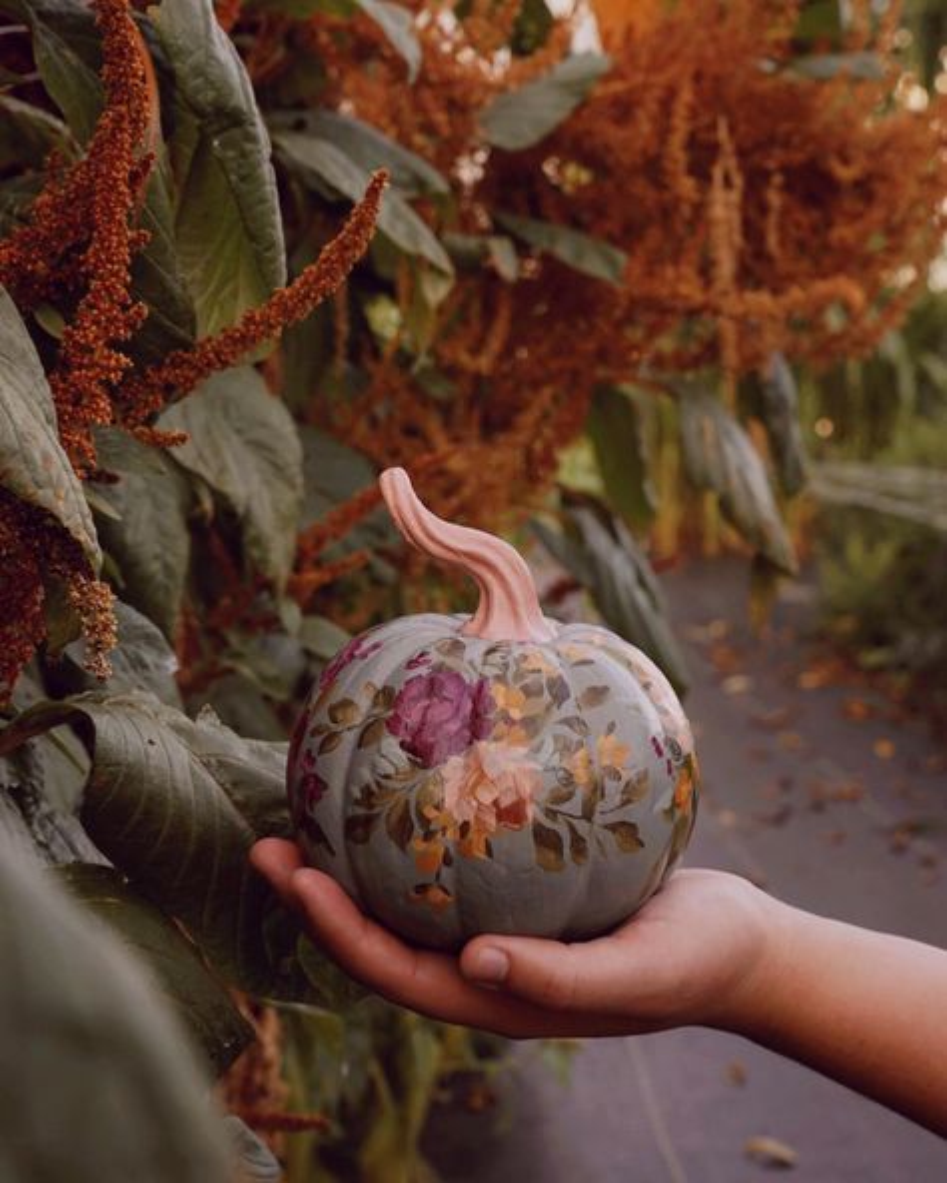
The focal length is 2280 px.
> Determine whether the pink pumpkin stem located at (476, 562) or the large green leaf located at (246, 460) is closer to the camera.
The pink pumpkin stem.
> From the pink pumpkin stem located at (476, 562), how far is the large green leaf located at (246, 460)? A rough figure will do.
6 in.
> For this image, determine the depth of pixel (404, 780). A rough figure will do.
27 in.
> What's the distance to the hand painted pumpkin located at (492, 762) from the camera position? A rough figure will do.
27 in.
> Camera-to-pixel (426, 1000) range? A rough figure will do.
28 in.
